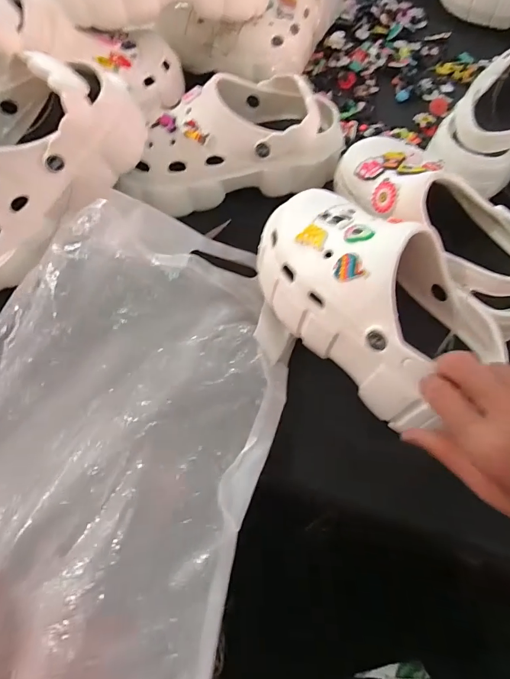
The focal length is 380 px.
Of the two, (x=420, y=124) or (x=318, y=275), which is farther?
(x=420, y=124)

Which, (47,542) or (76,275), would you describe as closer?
(47,542)

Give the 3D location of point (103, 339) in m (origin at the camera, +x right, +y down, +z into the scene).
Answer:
(-0.141, -0.001, 0.367)

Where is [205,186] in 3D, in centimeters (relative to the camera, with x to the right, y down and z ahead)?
(-5.4, -17.1, 42.4)

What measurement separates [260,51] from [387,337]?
0.46m

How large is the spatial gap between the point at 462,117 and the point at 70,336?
45.7 centimetres

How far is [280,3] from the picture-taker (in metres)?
0.51

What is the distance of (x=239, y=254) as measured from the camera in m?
0.40

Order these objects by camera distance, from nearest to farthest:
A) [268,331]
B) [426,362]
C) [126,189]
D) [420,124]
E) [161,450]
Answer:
[426,362], [161,450], [268,331], [126,189], [420,124]

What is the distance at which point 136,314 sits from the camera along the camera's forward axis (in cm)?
37.6

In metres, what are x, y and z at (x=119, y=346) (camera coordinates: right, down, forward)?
(-0.125, 0.005, 0.365)

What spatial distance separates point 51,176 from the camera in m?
0.35

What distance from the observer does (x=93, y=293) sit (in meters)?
0.36

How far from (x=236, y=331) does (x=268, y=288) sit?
1.95 inches

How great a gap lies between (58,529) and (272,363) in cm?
19.8

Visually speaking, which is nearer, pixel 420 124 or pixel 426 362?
pixel 426 362

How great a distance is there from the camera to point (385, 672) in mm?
300

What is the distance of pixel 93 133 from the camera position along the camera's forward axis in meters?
0.35

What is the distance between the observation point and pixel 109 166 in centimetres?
38.2

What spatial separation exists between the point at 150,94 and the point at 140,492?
0.47m

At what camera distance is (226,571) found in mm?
266

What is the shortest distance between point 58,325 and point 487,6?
0.83 m

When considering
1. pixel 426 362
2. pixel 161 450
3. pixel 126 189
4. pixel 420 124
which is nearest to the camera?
pixel 426 362
